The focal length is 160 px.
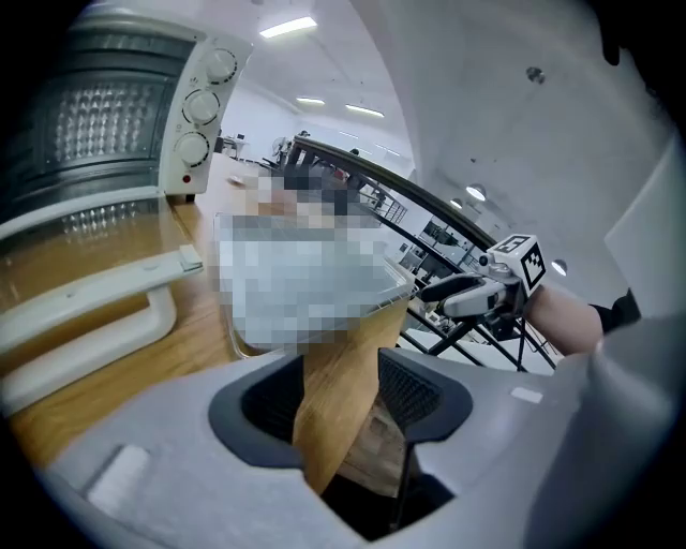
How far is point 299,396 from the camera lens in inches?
3.18

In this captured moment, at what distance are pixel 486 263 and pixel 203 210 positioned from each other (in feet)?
1.584

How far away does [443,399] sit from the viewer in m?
0.043

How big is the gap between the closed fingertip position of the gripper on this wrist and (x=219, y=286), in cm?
13.8

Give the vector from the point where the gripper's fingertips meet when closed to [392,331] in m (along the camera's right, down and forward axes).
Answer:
(0.064, 0.029, 0.105)

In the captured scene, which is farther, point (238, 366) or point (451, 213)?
point (451, 213)

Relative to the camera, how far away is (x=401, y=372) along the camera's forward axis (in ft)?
0.227

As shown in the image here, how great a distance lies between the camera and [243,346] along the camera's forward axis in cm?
11.0

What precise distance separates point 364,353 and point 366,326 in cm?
4.0

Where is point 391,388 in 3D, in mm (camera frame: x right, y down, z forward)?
(28, 65, 78)

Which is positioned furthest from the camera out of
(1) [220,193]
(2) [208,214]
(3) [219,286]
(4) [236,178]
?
(4) [236,178]

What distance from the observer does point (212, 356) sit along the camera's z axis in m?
0.092

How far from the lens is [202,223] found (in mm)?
195

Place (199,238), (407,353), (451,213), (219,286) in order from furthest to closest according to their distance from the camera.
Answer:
(451,213) → (199,238) → (219,286) → (407,353)

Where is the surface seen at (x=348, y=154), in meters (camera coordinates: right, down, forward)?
(0.042, -0.691, 0.823)

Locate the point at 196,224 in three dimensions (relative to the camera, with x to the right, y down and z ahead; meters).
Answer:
(-0.214, -0.072, 0.187)

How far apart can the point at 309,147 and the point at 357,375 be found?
48.82 inches

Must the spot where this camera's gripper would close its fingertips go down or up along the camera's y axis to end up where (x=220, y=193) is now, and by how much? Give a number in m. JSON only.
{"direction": "up", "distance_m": 0.235}

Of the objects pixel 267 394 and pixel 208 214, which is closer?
pixel 267 394

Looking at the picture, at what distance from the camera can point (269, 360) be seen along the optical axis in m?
0.069

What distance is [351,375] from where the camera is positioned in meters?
0.135

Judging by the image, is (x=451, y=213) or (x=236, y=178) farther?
(x=451, y=213)

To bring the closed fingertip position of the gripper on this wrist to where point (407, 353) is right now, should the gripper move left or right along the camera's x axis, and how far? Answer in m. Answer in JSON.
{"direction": "right", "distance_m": 0.027}

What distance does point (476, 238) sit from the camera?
65.6cm

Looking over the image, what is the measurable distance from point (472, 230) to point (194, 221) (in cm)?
98.7

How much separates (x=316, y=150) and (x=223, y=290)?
3.669ft

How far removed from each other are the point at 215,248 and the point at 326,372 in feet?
0.634
